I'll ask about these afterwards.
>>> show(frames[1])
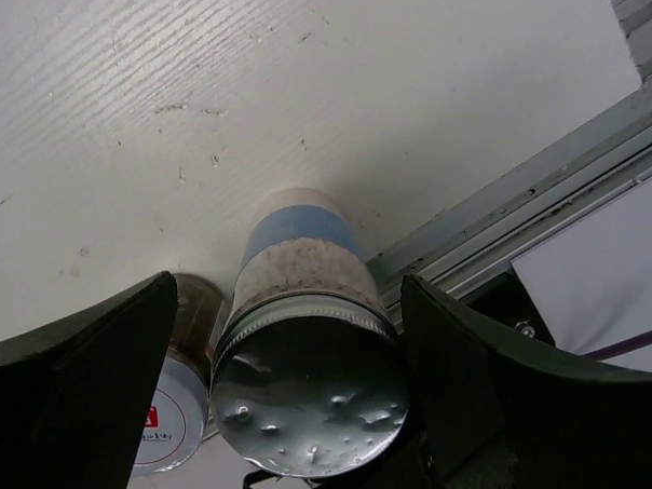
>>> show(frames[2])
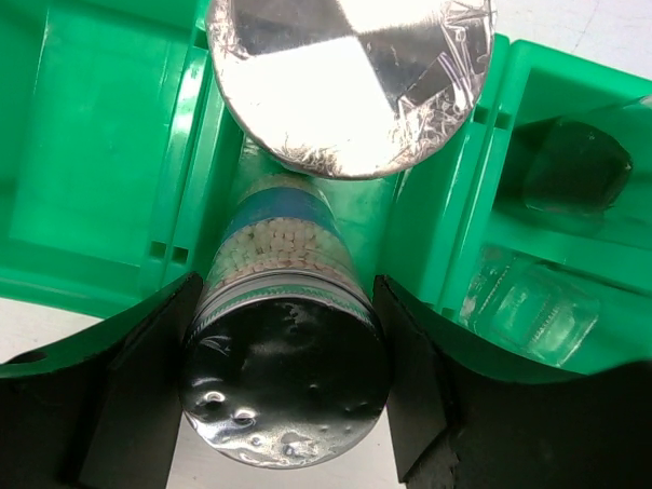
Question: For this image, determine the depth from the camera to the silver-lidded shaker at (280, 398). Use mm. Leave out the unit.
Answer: 96

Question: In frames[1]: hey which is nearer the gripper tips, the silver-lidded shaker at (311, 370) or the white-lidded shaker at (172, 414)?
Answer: silver-lidded shaker

